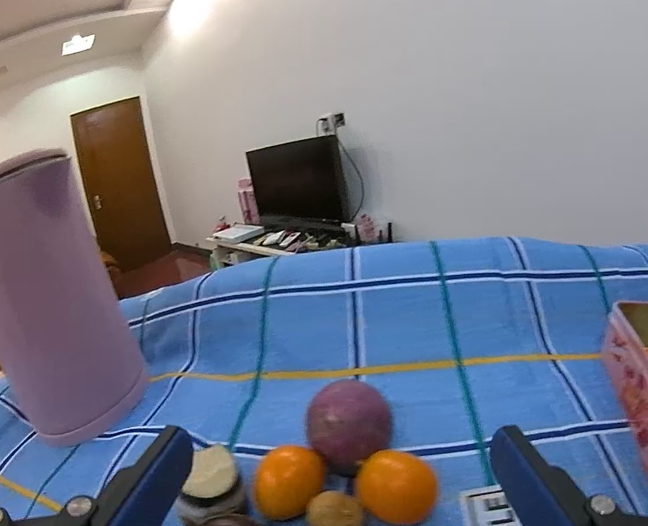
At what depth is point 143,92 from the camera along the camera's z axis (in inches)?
145.34

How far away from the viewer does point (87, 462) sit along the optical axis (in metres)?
0.194

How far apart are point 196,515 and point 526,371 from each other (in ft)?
0.774

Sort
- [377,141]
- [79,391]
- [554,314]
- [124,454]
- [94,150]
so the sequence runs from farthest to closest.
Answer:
[94,150] > [377,141] > [554,314] > [79,391] > [124,454]

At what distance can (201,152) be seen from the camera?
9.776ft

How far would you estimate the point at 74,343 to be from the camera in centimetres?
22.4

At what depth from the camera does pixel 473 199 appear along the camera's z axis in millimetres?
1352

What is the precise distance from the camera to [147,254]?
159.60 inches

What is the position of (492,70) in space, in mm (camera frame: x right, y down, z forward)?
(605, -758, 1106)

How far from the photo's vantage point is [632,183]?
2.769ft

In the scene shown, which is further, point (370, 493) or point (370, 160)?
point (370, 160)

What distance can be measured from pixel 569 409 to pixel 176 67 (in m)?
3.752

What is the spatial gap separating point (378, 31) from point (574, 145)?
97.5 centimetres

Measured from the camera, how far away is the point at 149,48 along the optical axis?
10.821 feet

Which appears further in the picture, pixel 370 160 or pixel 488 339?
pixel 370 160

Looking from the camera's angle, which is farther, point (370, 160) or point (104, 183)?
point (104, 183)

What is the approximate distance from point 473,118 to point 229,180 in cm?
201.7

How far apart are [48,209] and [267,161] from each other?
1.910 m

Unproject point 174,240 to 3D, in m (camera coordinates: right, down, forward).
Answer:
(-1.888, -0.343, 4.274)

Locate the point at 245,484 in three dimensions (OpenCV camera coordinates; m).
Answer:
(-0.047, 0.123, 0.172)

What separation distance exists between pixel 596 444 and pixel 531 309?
136 mm

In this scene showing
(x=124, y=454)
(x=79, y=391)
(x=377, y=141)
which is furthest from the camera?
(x=377, y=141)

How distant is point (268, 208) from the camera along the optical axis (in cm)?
217.8
